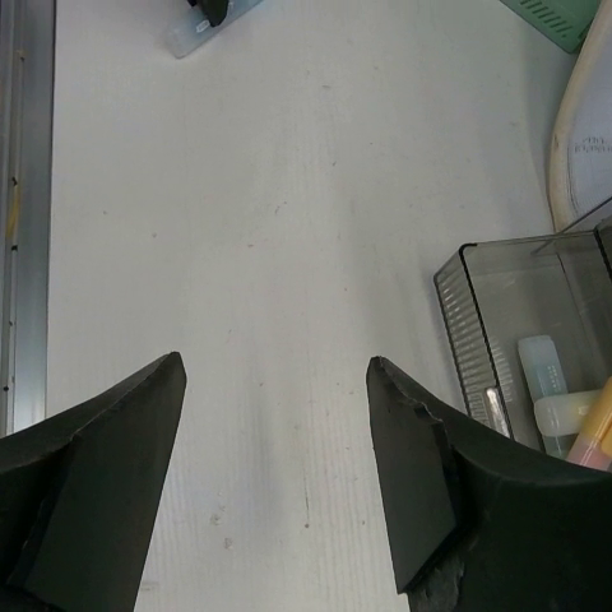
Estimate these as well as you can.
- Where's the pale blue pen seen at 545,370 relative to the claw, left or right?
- To line up with the pale blue pen seen at 545,370, the gripper must shift right.
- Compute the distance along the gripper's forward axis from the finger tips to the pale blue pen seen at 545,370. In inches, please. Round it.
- The approach depth from the fingertips to the pale blue pen seen at 545,370 is about 4in.
